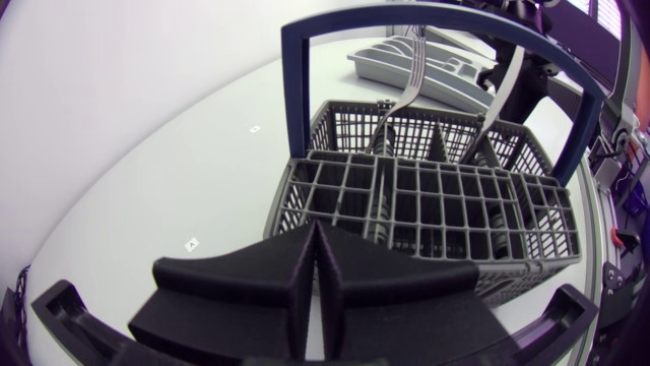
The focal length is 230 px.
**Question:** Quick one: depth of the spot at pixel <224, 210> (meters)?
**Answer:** Close to 0.281 m.

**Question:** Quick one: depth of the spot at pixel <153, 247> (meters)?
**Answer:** Close to 0.244 m.

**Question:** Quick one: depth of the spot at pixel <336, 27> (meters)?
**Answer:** Close to 0.115 m.

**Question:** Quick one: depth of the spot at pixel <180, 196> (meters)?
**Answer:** Close to 0.306 m.

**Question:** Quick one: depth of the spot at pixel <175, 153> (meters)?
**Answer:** Close to 0.391 m.

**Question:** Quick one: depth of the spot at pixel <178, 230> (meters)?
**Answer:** Close to 0.264 m.

